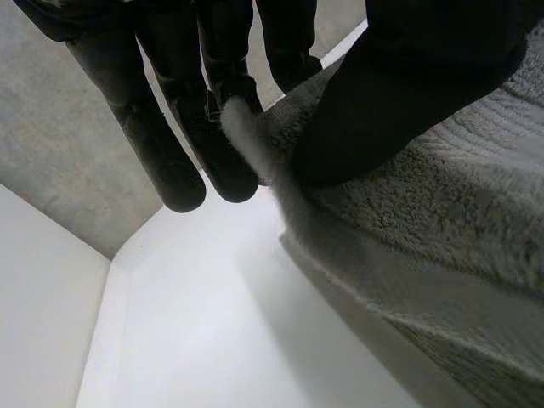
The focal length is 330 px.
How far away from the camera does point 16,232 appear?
471 mm

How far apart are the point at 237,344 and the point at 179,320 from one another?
9.8 centimetres

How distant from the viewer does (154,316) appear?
34.9cm

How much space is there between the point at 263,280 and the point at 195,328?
0.251ft

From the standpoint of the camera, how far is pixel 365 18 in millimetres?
621

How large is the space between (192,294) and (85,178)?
36.3cm

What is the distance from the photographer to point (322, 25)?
599mm

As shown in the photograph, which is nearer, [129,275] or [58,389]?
[58,389]

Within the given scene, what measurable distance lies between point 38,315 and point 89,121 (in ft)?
1.004

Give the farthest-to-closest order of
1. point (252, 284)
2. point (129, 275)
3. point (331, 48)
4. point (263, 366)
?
point (331, 48), point (129, 275), point (252, 284), point (263, 366)

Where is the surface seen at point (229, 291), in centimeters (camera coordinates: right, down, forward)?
(-3.8, 7.4, 28.8)

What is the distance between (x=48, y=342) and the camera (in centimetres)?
36.8

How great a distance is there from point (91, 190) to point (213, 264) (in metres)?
0.356

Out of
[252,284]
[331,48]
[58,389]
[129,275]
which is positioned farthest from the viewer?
[331,48]

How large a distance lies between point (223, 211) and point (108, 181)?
0.911ft

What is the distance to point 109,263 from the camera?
591mm

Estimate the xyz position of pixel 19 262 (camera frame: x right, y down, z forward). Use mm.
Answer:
(-330, 72, 431)

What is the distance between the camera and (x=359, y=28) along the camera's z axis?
605 mm

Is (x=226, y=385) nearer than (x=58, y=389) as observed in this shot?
Yes

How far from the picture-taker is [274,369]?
0.656 feet

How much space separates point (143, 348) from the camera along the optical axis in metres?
0.323

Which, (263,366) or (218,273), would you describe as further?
(218,273)

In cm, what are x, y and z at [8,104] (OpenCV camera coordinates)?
(-39.6, -15.4, 49.6)
